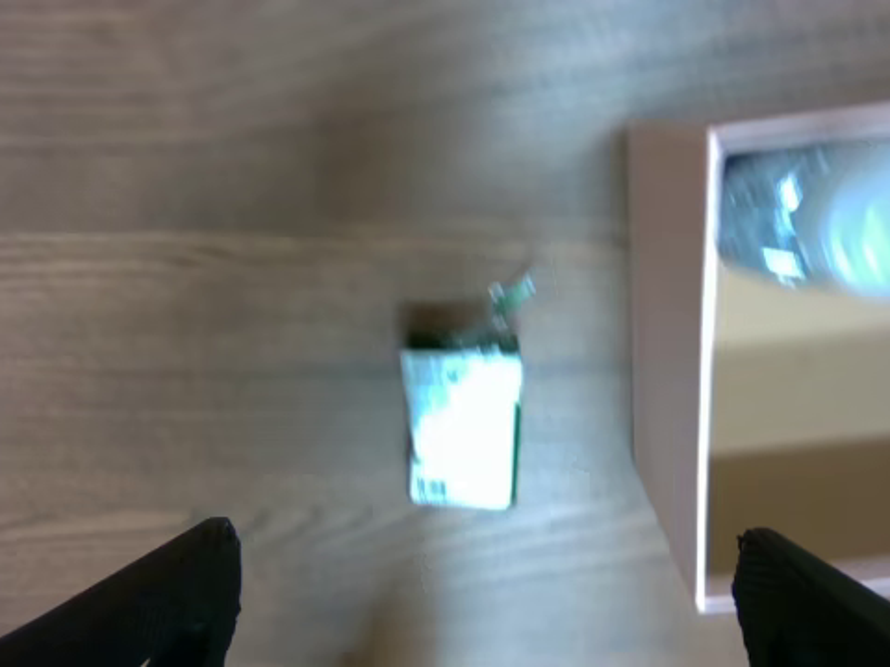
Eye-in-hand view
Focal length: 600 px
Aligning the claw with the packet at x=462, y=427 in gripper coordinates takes 15 mm to the left and 98 mm down.
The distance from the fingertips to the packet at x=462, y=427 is 202 mm.
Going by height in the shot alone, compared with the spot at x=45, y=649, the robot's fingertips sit higher.
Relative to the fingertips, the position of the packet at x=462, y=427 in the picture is higher.
